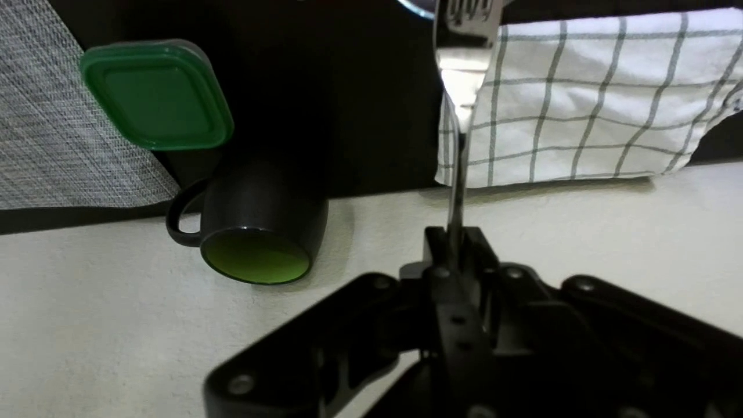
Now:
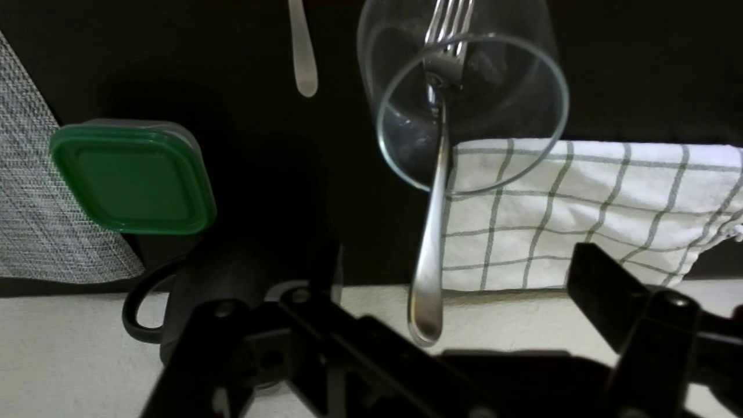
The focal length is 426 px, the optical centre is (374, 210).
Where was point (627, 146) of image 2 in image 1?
[622, 19]
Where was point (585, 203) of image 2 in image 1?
[584, 86]
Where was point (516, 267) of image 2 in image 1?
[522, 160]
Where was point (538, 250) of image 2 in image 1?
[542, 141]
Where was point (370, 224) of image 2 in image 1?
[378, 130]
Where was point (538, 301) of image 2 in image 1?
[548, 195]
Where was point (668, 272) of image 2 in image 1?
[674, 152]
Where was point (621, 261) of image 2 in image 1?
[627, 146]
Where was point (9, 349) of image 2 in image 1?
[80, 267]
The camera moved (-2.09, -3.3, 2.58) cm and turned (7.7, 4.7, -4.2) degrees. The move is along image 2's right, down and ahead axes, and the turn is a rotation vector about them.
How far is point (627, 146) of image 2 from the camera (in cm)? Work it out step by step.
Same point in image 1: (622, 19)
Lens distortion: small
With the camera's turn undone = (622, 19) rotated by (-7.7, -4.7, 4.2) degrees = (577, 106)
Parallax in x = 577 − 627 = -50 px
Pixels from centre = 577 − 374 = 203 px
Depth = (focal length × move right − pixels from centre × move ahead) / parallax = (426 × (-2.09) − 203 × 2.58) / (-50) = (-890.34 − 523.74) / (-50) = -1414.08 / (-50) = 28.3 cm
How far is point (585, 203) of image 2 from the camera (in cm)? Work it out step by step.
Same point in image 1: (584, 86)
Lens distortion: small
With the camera's turn undone = (584, 86) rotated by (-7.7, -4.7, 4.2) degrees = (543, 163)
Parallax in x = 543 − 585 = -42 px
Pixels from centre = 543 − 374 = 169 px
Depth = (focal length × move right − pixels from centre × move ahead) / parallax = (426 × (-2.09) − 169 × 2.58) / (-42) = (-890.34 − 436.02) / (-42) = -1326.36 / (-42) = 31.6 cm
